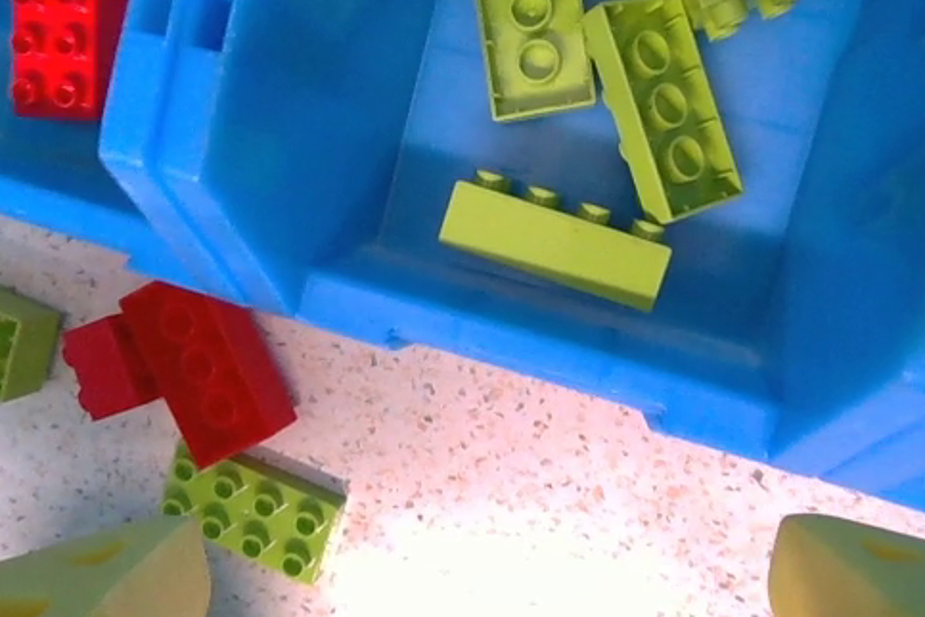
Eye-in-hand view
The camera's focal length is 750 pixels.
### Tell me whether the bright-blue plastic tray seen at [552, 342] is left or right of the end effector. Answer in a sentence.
Aligning the TCP with the bright-blue plastic tray seen at [552, 342] requires a shift to the right.

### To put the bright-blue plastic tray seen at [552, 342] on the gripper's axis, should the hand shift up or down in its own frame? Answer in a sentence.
For pointing at the bright-blue plastic tray seen at [552, 342], the required vertical shift in the tool frame is down.

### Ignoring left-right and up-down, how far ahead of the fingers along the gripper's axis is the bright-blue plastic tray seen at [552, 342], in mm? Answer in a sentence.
Measured along the approach axis, the fingertips are short of the bright-blue plastic tray seen at [552, 342] by 98 millimetres.

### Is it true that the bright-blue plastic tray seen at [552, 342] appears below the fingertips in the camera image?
No.

